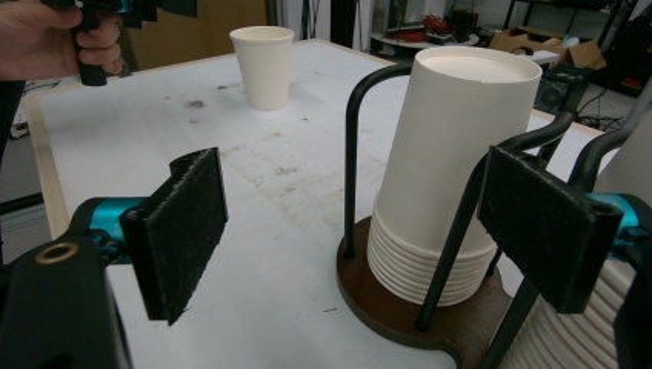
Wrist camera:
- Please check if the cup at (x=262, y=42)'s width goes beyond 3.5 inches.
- Nope
